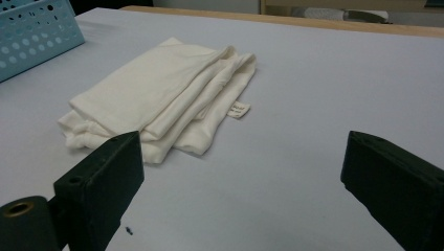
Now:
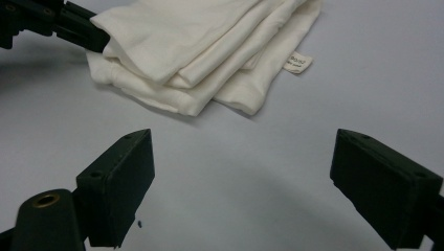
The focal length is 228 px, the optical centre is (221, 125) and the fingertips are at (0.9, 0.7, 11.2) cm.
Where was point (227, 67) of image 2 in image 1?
[183, 119]
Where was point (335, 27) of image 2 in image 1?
[268, 80]
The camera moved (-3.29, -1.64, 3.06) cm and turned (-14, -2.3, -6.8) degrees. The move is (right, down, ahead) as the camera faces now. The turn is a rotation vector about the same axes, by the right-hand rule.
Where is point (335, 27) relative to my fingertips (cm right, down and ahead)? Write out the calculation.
In image 1: (268, 80)
Lens distortion: small
With the camera's turn undone = (268, 80) rotated by (14, 2.3, 6.8) degrees = (291, 24)
Shift in x = 291 − 335 = -44 px
Pixels from centre = 291 − 221 = 70 px
Depth = (focal length × move right − pixels from centre × move ahead) ÷ shift = (228 × (-3.29) − 70 × 3.06) ÷ (-44) = (-750.12 − 214.2) ÷ (-44) = -964.32 ÷ (-44) = 21.9 cm
Right of the camera = (x − centre x) × depth ÷ focal length = (335 − 221) × 21.9 ÷ 228 = 10.9 cm
Down from the camera = (y − centre y) × depth ÷ focal length = (27 − 125) × 21.9 ÷ 228 = -9.4 cm
Offset = (right, down, depth) − fingertips = (10.9, -9.4, 21.9) − (0.9, 0.7, 11.2) = (10.0, -10.1, 10.7) cm
Between the fingers? no
